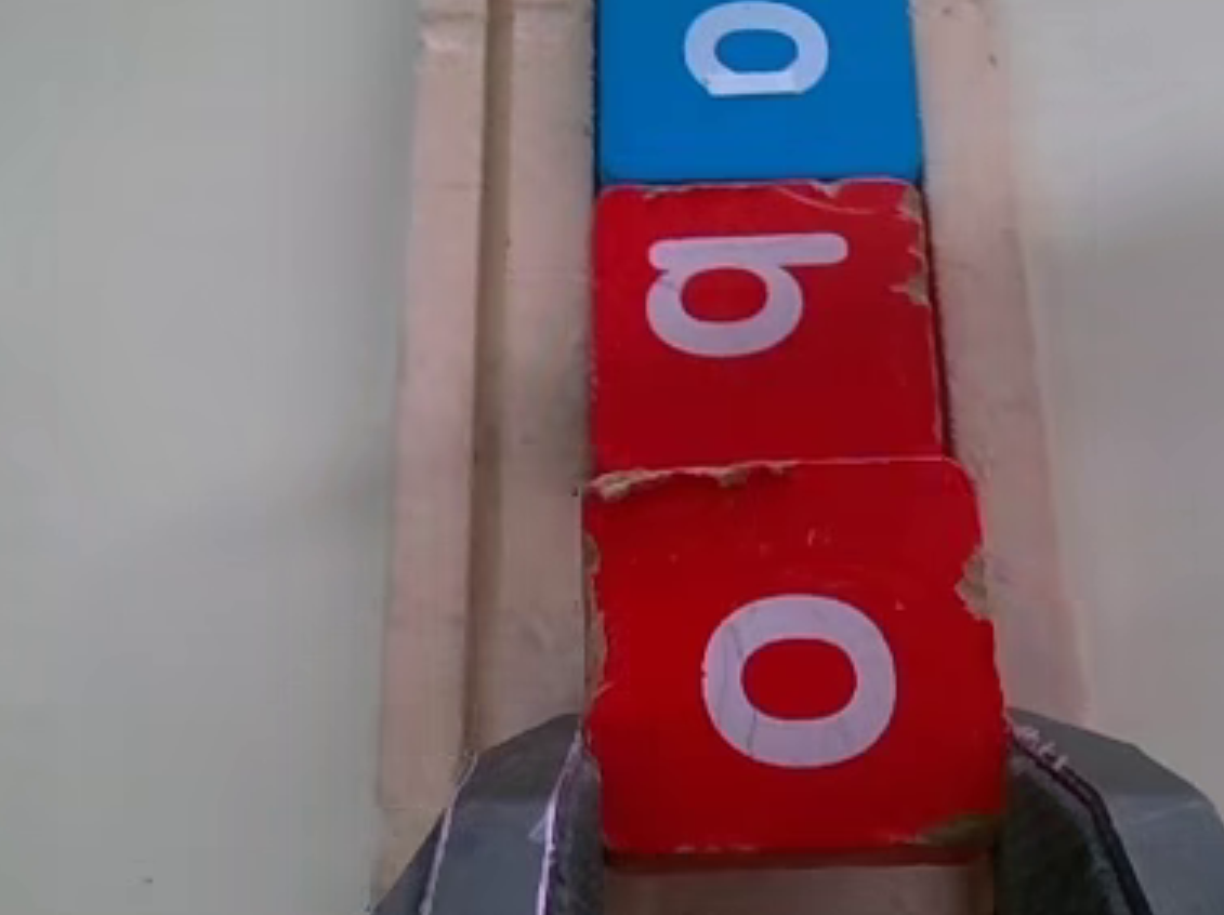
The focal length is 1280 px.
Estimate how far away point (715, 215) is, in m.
0.115
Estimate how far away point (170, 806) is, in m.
0.115
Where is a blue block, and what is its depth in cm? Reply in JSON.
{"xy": [793, 85], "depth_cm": 12.1}
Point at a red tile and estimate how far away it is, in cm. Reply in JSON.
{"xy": [764, 313], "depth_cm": 11.2}
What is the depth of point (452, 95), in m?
0.134
